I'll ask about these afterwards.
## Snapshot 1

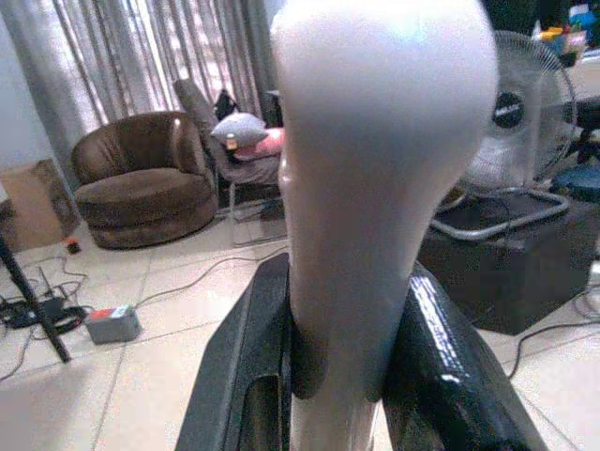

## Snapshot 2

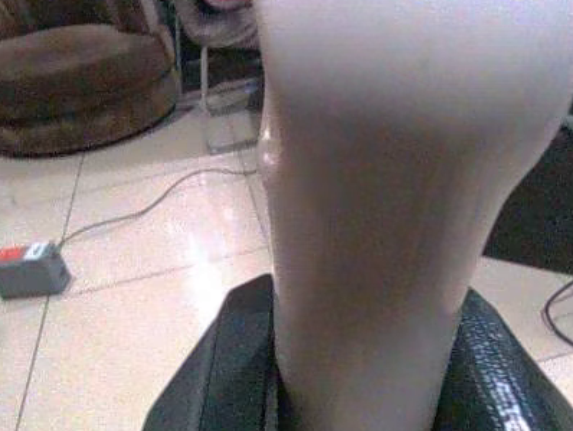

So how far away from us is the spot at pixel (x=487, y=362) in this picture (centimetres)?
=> 6.6
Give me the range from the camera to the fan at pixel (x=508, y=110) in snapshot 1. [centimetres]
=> 96.9
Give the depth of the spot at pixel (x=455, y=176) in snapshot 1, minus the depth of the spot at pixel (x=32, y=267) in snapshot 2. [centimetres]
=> -124.5
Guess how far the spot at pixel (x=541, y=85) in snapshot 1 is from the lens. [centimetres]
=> 98.4
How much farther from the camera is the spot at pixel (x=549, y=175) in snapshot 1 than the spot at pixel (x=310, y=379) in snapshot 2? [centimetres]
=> 95.6
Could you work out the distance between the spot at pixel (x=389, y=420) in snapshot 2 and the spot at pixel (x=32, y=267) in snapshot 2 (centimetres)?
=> 138.3
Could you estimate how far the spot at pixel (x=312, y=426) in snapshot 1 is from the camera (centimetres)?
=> 8.3
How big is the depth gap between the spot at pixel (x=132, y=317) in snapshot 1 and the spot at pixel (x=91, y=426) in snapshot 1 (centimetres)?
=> 32.2
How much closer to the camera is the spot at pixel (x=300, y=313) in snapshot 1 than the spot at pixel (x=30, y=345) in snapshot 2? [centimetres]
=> 114.4
